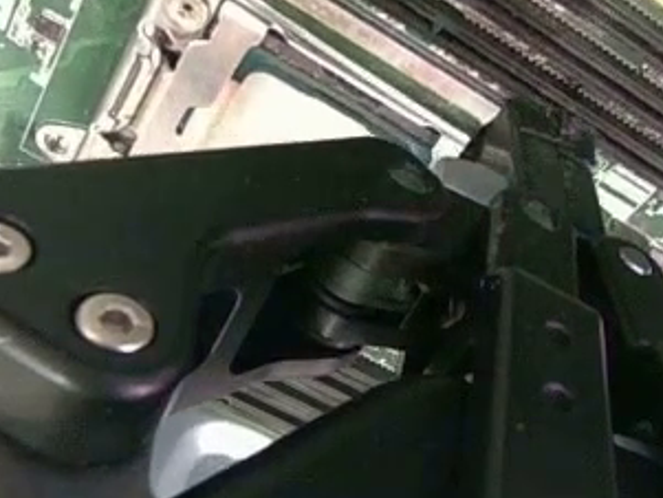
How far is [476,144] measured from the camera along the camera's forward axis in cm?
14.9

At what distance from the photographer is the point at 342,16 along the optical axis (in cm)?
16.9

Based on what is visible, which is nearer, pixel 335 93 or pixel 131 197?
pixel 131 197

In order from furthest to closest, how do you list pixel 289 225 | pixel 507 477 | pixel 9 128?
pixel 9 128 → pixel 289 225 → pixel 507 477

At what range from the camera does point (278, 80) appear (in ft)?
0.568

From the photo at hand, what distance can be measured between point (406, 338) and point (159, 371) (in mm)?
46

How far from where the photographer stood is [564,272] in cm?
10.8

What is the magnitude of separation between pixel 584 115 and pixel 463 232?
2.59 inches

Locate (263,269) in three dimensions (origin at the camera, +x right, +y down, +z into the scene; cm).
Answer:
(-0.7, 0.2, 9.6)

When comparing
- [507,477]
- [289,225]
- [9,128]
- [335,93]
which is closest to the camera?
[507,477]

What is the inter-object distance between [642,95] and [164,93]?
0.095m

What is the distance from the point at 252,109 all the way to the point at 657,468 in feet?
0.380

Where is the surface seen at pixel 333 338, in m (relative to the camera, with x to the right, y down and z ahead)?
(0.001, 0.011, 0.108)

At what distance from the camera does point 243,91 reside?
177 mm

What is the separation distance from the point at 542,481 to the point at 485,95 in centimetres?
11.5

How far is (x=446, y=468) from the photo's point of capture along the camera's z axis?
3.06 inches

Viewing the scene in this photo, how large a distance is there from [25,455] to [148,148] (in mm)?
125

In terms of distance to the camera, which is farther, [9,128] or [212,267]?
[9,128]

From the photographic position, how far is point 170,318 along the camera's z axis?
76mm

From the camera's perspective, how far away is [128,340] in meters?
0.073

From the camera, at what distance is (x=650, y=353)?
97 millimetres

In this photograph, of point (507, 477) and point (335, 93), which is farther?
point (335, 93)

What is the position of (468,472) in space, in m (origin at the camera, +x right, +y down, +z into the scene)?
(0.012, 0.019, 0.073)
